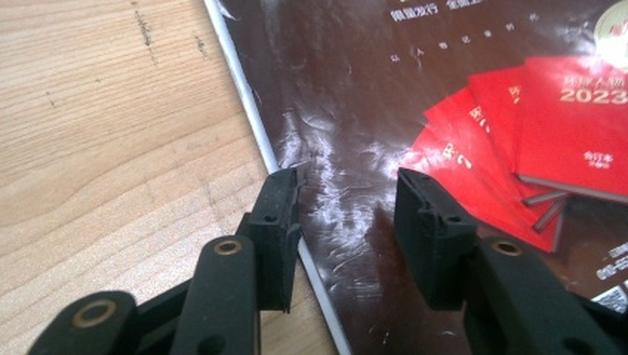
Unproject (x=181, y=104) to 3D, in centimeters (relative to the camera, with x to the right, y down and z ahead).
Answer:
(-5.4, -3.0, 13.3)

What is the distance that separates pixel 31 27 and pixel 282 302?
166 millimetres

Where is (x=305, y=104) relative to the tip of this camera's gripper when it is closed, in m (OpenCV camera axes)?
(-0.013, -0.033, 0.004)

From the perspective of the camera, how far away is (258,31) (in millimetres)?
133

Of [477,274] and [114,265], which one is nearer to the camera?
[477,274]

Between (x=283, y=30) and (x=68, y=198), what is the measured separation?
0.104 m

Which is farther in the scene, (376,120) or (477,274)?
(376,120)

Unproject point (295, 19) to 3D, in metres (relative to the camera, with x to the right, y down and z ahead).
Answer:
(-0.007, -0.067, 0.136)

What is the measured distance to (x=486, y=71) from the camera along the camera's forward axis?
133 mm

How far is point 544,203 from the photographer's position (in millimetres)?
103

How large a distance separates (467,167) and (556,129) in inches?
1.65

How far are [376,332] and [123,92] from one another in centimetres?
13.2

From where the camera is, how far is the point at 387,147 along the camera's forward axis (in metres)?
0.110

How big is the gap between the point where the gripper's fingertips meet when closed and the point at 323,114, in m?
0.030

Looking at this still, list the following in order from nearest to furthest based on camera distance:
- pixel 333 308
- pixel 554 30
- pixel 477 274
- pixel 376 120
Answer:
pixel 477 274, pixel 333 308, pixel 376 120, pixel 554 30

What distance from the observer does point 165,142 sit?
0.412ft

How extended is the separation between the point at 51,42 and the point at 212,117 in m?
0.081

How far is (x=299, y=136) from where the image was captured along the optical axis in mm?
108

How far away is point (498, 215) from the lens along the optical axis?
0.100 metres

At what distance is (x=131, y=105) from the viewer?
0.131 m

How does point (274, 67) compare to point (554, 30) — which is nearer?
point (274, 67)

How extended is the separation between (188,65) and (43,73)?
5.9 centimetres

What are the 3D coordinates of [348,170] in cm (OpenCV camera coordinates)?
(1.2, -0.2, 10.3)

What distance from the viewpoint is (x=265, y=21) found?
5.36 inches

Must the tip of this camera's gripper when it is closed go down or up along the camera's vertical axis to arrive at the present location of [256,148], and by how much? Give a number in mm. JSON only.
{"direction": "up", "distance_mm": 18}

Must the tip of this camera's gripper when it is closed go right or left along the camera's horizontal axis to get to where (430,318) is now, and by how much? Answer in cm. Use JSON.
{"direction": "right", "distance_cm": 2.2}

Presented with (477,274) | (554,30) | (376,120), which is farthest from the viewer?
(554,30)
